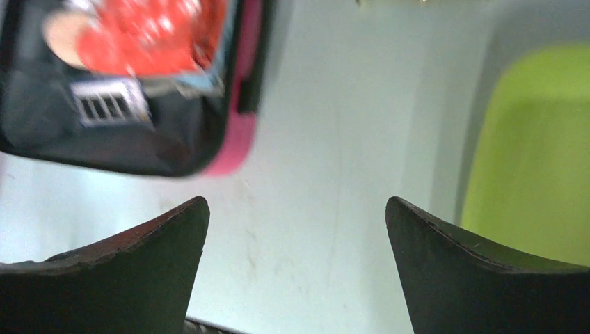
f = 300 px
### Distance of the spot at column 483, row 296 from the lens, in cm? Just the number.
7.1

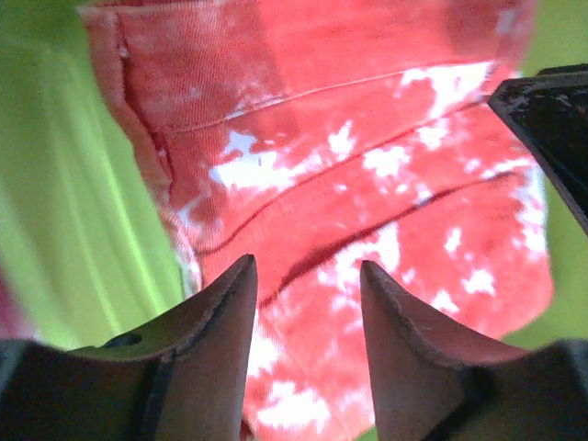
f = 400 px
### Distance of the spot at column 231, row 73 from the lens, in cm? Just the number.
14.6

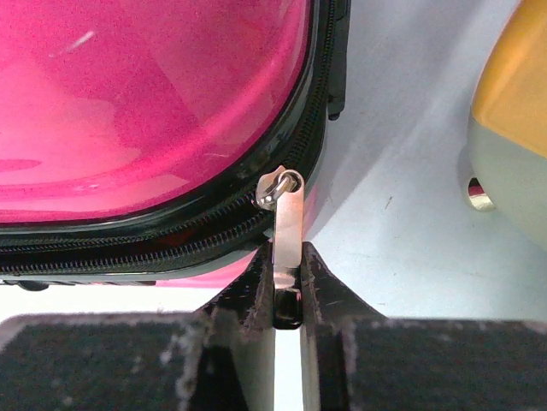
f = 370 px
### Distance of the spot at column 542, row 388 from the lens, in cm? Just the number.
2.9

